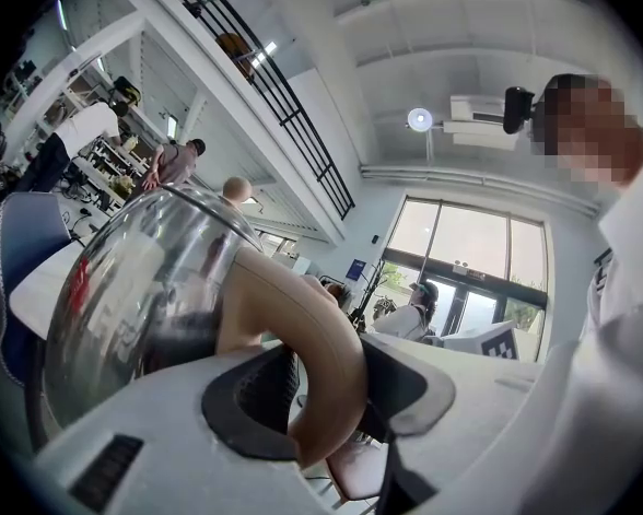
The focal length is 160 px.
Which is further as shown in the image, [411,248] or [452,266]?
[411,248]

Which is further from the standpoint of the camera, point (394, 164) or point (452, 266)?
point (394, 164)

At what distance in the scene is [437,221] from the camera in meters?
3.31

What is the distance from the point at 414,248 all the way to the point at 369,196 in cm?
194.2

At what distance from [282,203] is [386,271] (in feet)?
9.69

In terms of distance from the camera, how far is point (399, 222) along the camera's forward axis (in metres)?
3.78

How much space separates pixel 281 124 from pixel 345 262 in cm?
295.4

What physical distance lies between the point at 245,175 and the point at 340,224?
2.54 m

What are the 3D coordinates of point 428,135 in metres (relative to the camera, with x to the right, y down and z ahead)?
(2.393, -2.800, 2.819)

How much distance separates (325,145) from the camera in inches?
125.56

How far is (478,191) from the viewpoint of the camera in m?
2.79

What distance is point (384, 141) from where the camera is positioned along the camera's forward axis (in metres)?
3.95

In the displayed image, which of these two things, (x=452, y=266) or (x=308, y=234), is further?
(x=308, y=234)

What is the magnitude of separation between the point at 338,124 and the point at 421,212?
2.95 metres

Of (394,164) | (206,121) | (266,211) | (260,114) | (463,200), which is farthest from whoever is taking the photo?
(266,211)

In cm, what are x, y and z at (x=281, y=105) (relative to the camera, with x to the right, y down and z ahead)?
(-69.4, -254.1, 215.4)

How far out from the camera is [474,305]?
7.414 feet

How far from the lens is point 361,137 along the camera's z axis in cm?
376.7

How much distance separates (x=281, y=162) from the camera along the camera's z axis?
234.0 centimetres

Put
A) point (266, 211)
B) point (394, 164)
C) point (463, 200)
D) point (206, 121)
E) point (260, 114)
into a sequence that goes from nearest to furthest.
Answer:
point (260, 114) < point (206, 121) < point (463, 200) < point (394, 164) < point (266, 211)

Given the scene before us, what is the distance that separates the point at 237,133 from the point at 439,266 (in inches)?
162.90

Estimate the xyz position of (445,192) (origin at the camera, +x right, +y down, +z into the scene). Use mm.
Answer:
(2998, -1576, 3269)

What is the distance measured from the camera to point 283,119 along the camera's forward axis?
2.27m
